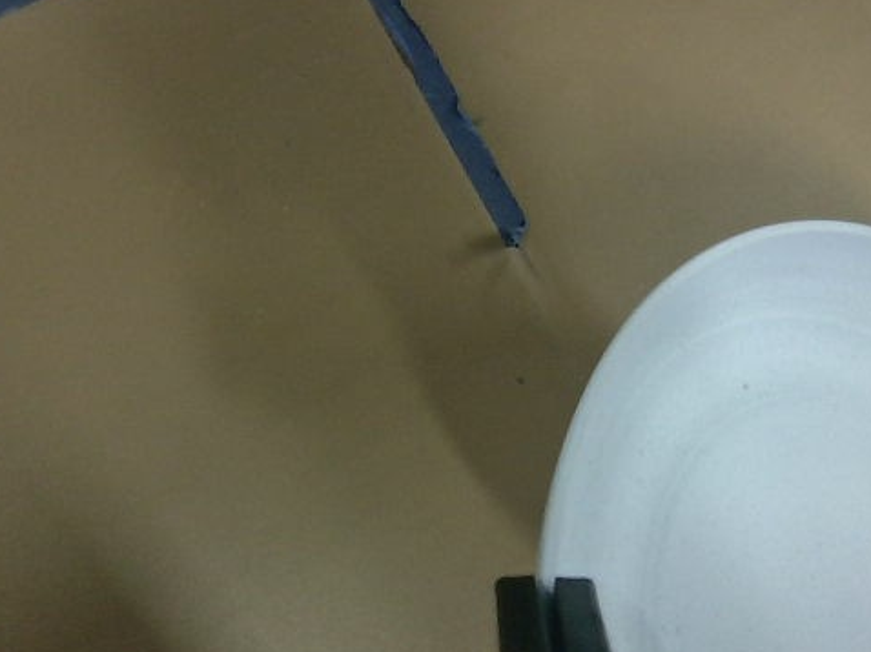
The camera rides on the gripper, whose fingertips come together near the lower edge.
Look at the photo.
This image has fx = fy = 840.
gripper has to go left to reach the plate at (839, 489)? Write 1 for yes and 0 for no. 0
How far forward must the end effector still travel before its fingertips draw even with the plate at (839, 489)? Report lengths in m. 0.05
